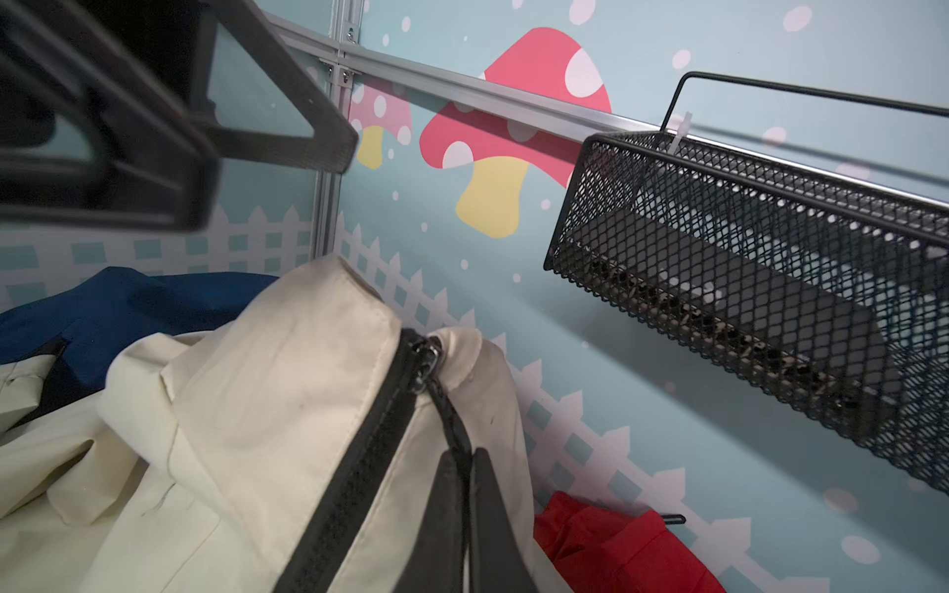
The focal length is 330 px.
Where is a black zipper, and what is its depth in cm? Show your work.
Location: (347, 499)
Edges: (342, 459), (382, 479)
Size in the image = √((382 - 342)² + (479 - 459)²) = 45 px
Real size ≈ 1.3 cm
Depth = focal length · real size / size in the image = 330 · 1.3 / 45 = 9.5 cm
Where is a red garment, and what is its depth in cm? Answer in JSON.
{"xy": [611, 552], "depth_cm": 33.7}
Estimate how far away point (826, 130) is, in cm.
26.4
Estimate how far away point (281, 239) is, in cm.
65.6
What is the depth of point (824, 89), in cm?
25.1
